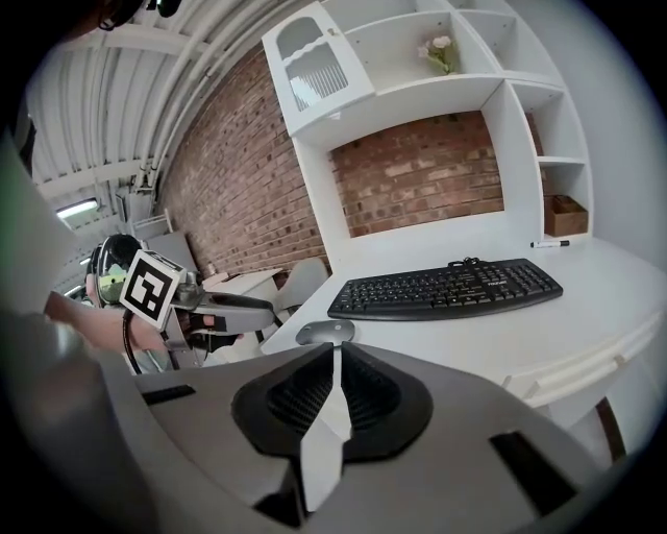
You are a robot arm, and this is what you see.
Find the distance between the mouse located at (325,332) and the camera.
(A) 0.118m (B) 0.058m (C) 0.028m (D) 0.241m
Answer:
(D)
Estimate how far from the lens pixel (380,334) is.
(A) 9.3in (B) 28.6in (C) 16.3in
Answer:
(A)
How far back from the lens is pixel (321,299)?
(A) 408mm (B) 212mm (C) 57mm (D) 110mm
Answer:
(A)
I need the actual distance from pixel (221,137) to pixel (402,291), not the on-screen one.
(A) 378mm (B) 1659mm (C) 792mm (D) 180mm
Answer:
(B)
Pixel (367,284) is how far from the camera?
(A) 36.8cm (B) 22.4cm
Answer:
(A)
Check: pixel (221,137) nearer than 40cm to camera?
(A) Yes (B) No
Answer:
(B)
